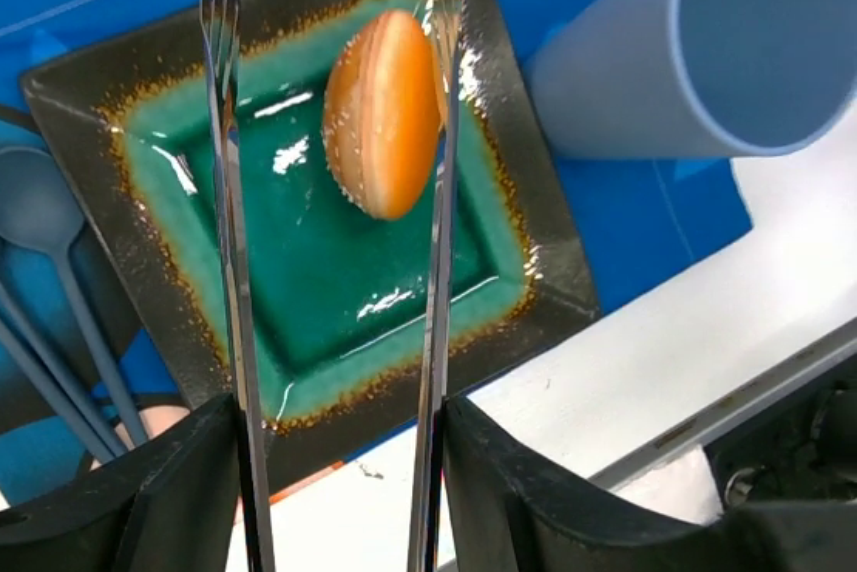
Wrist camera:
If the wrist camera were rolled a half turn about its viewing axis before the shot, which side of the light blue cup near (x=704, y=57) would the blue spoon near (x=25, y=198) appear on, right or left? right
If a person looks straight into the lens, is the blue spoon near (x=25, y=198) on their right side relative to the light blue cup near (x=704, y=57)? yes
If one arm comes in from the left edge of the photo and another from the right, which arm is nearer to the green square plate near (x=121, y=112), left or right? left
